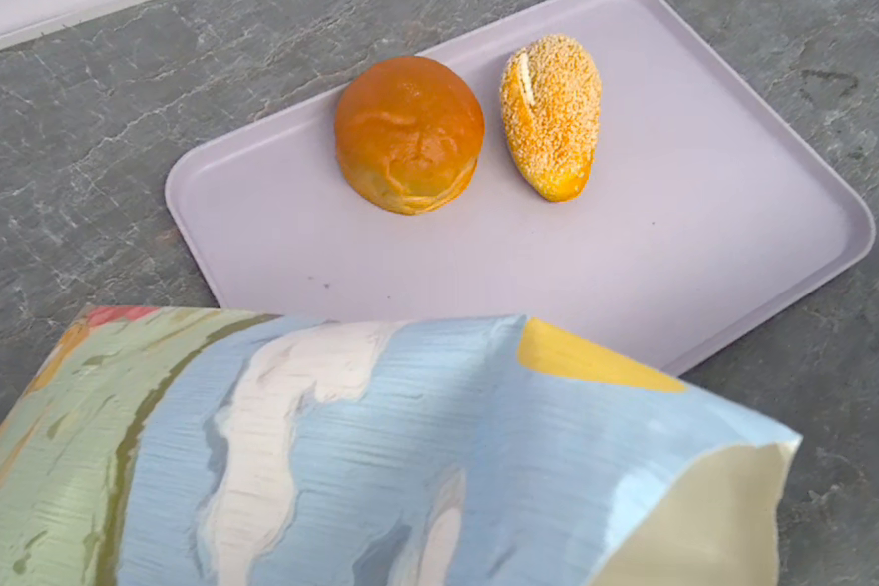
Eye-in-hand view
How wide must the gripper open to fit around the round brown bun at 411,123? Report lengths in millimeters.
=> It's about 88 mm across.
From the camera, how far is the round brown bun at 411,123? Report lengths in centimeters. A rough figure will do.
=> I'd say 39 cm.
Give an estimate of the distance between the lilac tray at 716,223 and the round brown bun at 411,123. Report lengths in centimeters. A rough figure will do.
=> 20 cm
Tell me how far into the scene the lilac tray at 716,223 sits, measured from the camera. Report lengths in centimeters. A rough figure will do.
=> I'd say 43 cm.
